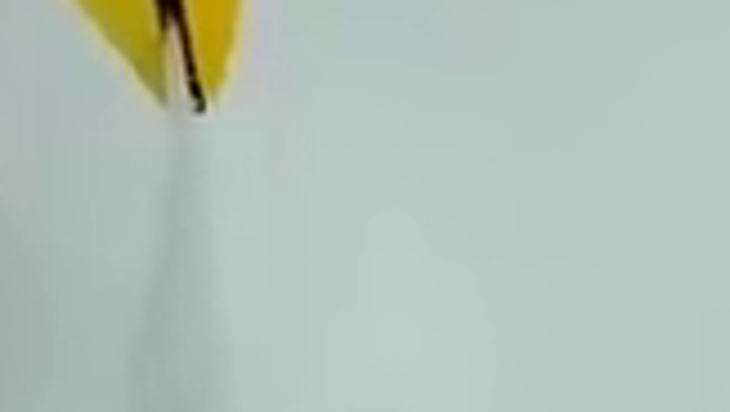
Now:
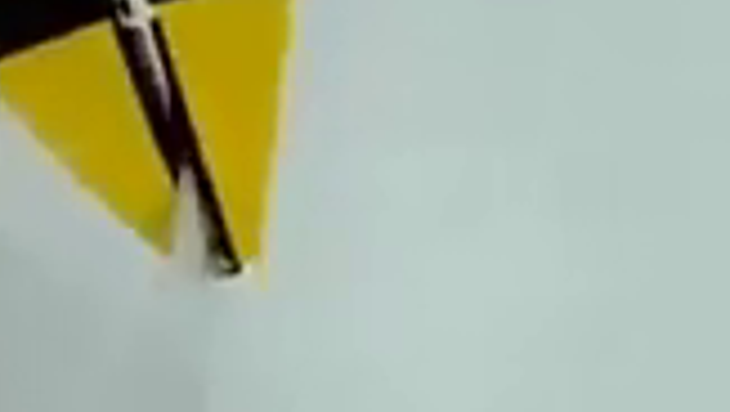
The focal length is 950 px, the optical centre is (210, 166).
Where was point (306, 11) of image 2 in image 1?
[254, 34]
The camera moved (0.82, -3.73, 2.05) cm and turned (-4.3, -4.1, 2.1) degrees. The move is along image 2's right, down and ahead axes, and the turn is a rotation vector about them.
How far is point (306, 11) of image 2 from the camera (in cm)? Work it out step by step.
Match in image 1: (254, 34)
Lens distortion: small
With the camera's turn undone = (254, 34) rotated by (4.3, 4.1, -2.1) degrees = (317, -43)
Parallax in y = -43 − 11 = -54 px
Pixels from centre = -43 − 166 = -209 px
Depth = (focal length × move down − pixels from centre × move ahead) ÷ parallax = (950 × (-3.73) − (-209) × 2.05) ÷ (-54) = (-3543.5 − (-428.45)) ÷ (-54) = -3115.05 ÷ (-54) = 57.7 cm
